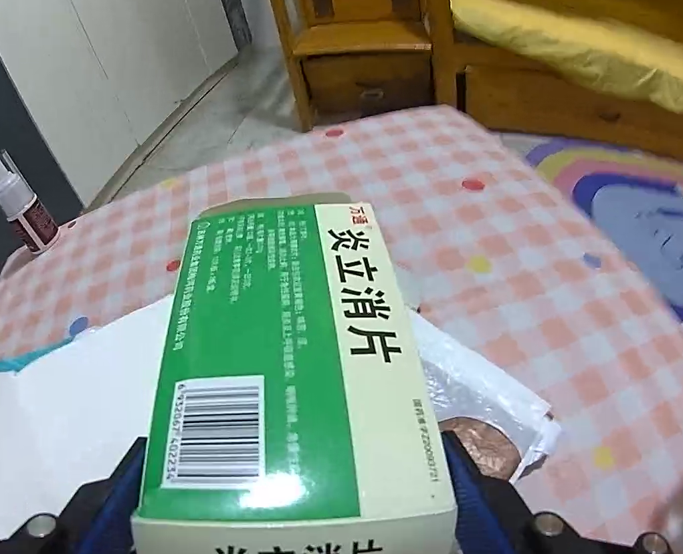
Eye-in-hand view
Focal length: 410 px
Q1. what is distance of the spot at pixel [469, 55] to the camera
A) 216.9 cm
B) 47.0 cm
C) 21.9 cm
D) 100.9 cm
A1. D

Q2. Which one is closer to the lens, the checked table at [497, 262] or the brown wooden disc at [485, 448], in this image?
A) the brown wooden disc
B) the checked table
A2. A

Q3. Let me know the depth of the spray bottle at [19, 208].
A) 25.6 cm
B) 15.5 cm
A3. A

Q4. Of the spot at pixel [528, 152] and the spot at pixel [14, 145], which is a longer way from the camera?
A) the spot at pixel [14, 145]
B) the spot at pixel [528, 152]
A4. B

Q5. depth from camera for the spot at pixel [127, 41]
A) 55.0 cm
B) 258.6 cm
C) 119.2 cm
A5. C

